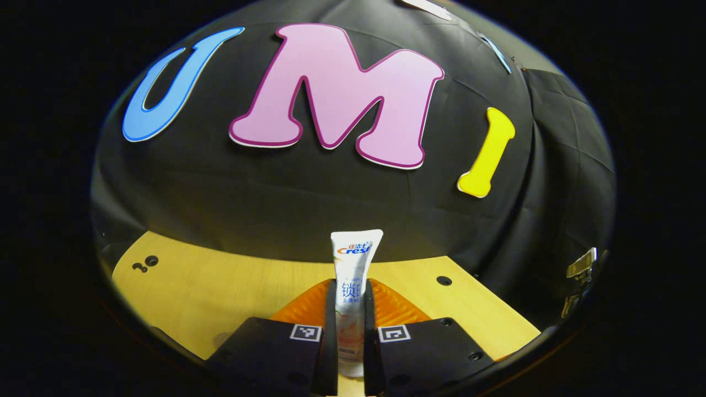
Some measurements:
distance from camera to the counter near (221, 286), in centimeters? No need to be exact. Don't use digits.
twenty-six centimetres
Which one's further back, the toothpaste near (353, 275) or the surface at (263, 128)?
the surface at (263, 128)
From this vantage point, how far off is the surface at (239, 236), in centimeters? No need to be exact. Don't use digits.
thirty-four centimetres
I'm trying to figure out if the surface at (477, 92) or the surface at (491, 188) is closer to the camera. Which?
the surface at (477, 92)
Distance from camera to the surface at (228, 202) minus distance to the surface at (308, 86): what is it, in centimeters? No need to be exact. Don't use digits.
six centimetres
